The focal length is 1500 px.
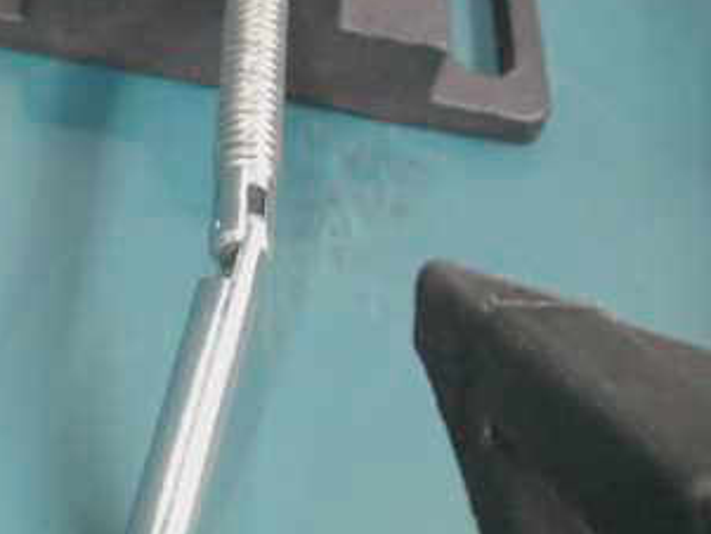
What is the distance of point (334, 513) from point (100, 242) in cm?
7.7

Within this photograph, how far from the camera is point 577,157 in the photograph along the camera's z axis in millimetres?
385

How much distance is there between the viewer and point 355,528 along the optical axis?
0.30 m

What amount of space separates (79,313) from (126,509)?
4.5 centimetres

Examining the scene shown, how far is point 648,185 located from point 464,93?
0.05 meters

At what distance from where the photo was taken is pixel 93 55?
350 millimetres

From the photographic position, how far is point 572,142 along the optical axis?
1.273 ft

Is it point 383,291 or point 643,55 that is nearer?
point 383,291

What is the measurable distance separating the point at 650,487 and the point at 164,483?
164 mm

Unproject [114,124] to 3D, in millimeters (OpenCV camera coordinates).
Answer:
(-55, -33, 343)

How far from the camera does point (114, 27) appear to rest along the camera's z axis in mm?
344

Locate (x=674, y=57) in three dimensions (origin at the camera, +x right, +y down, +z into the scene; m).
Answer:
(0.087, -0.058, 0.423)

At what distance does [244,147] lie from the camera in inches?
11.22

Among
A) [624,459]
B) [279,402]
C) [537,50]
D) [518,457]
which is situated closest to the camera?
[624,459]

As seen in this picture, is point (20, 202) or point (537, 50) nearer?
point (20, 202)

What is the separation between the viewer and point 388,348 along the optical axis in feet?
1.07

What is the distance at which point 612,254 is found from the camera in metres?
0.37

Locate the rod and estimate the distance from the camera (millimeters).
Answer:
(201, 414), 267 millimeters
